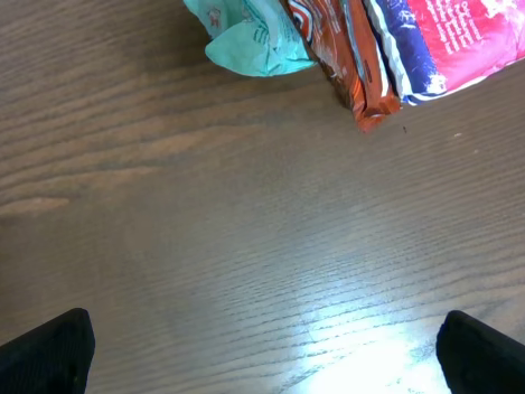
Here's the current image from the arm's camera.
What movement along the gripper's own three axes takes its tips to the teal packet? A rough figure will do. Don't use digits.
Zero inches left, two inches up and seven inches forward
